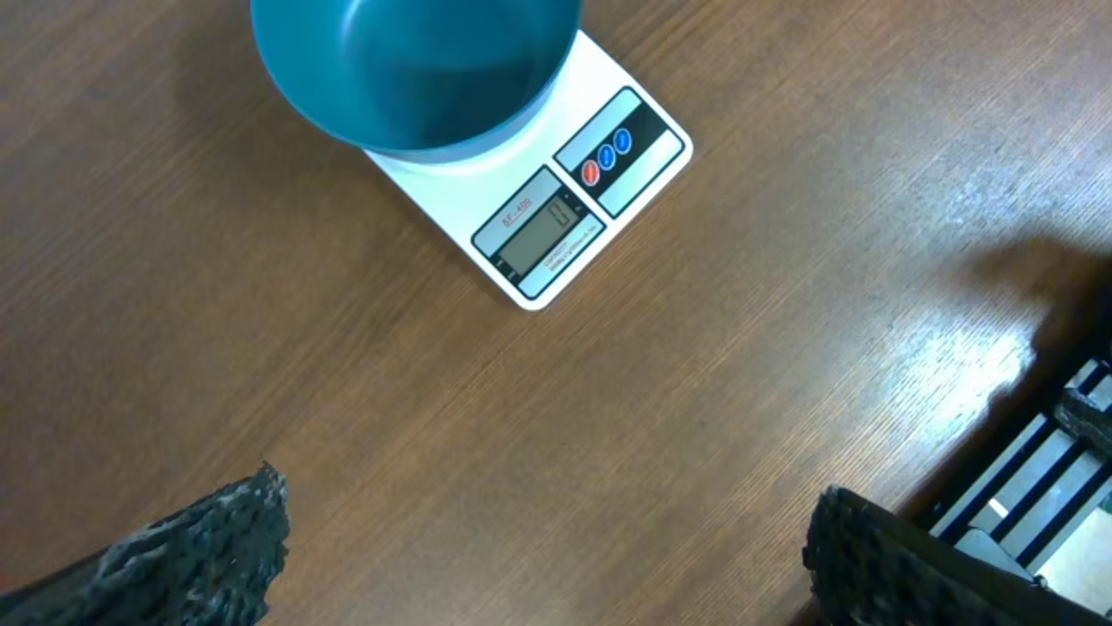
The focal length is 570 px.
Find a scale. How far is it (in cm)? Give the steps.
Position in the image: (530, 202)
Edge pixels: (450, 236), (619, 67)
Size in pixels = √((619 − 450)² + (236 − 67)²) = 239 px
Physical size ≈ 15.3 cm
Depth = focal length × physical size ÷ size in pixels = 570 × 15.3 ÷ 239 = 36.5 cm
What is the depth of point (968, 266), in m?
0.366
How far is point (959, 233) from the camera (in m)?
0.368
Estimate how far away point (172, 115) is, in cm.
38.6
